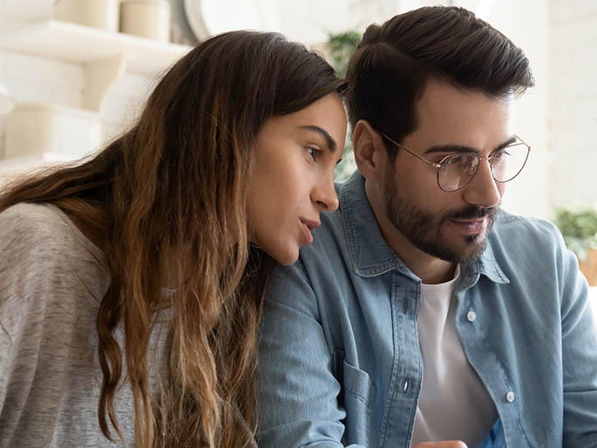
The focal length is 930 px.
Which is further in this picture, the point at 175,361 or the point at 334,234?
the point at 334,234

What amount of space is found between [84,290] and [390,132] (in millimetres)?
620

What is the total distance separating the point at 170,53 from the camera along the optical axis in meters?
2.48

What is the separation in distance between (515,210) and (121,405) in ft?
8.17

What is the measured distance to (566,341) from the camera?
147 cm

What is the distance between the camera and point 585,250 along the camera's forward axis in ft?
9.14

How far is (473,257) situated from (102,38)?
130 centimetres

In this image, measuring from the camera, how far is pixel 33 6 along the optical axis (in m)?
2.51

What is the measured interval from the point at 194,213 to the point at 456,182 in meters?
0.46

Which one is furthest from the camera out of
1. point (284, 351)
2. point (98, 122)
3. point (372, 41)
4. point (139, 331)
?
point (98, 122)

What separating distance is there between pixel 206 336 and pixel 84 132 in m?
1.35

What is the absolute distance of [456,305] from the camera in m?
1.45

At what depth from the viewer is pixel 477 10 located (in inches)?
113

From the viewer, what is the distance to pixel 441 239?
1.41 meters

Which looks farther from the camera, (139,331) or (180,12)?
(180,12)

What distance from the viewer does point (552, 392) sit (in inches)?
54.9

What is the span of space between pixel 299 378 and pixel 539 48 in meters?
2.62

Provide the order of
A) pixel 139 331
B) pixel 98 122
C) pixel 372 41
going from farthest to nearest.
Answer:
pixel 98 122 → pixel 372 41 → pixel 139 331

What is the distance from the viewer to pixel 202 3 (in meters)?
2.62

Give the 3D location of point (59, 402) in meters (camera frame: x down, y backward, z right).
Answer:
(0.19, -1.02, -0.25)

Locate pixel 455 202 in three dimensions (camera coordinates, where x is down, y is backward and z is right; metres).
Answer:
(-0.03, -1.41, 0.24)

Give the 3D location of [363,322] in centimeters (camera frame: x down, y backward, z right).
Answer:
(15, -138, 10)
